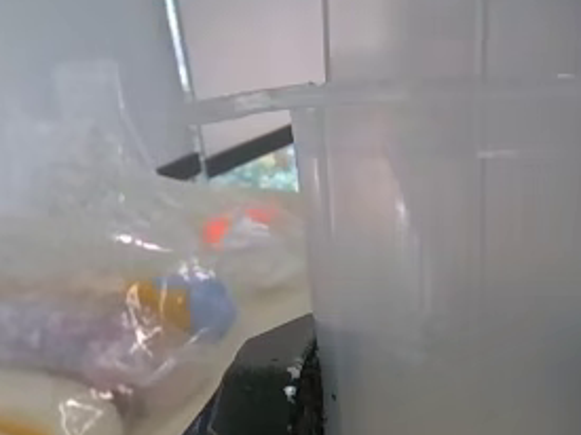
The estimated depth of the surface at column 421, row 408 from the camera is 7.7 centimetres.
As for the surface at column 505, row 328 and the surface at column 77, row 262, the farther away is the surface at column 77, row 262.
Along the camera's viewing axis, the surface at column 579, row 102 is 7.1 centimetres out.
From the lens, the surface at column 235, row 398 is about 7.6 centimetres away.
Ranking the surface at column 34, row 313 and the surface at column 178, row 243 by depth, the farther comes out as the surface at column 178, row 243.
